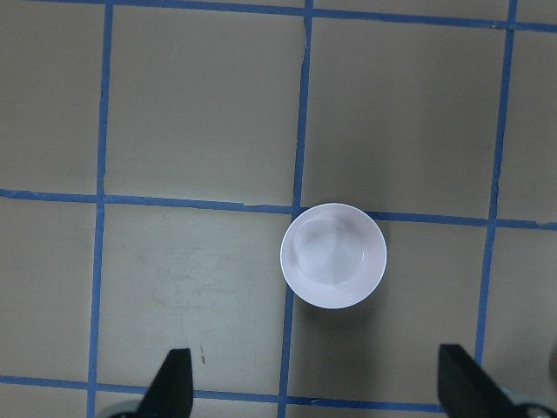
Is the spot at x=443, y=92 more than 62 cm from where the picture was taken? Nope.
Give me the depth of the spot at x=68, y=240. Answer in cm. The spot at x=68, y=240 lies at roughly 51 cm from the camera.
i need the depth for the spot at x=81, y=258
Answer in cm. In this image, the depth of the spot at x=81, y=258 is roughly 51 cm.
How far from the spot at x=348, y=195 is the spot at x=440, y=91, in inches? The vector from the spot at x=440, y=91 to the spot at x=348, y=195 has a length of 7 in.
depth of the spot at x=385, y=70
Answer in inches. Along the camera's viewing axis, the spot at x=385, y=70 is 19 in out.
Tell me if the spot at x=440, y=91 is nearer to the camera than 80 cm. Yep.
